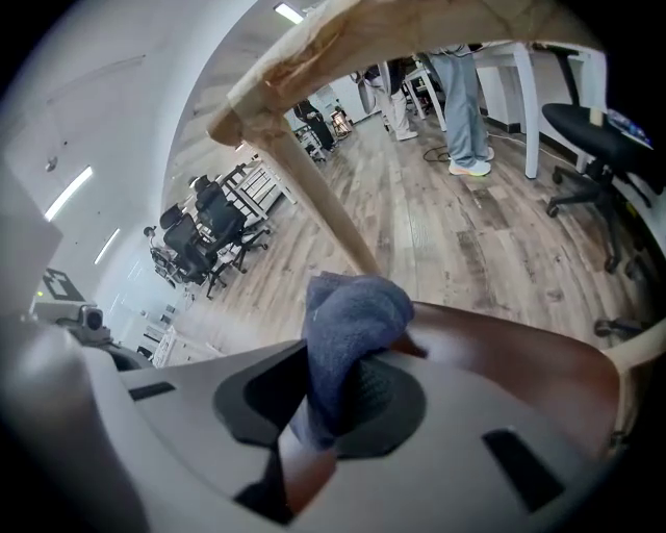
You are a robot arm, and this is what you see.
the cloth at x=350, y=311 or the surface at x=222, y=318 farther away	the surface at x=222, y=318
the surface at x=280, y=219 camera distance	211 centimetres
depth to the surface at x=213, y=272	201 centimetres
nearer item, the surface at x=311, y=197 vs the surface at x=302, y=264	the surface at x=311, y=197
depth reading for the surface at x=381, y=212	99 centimetres
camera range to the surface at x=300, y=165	9 centimetres
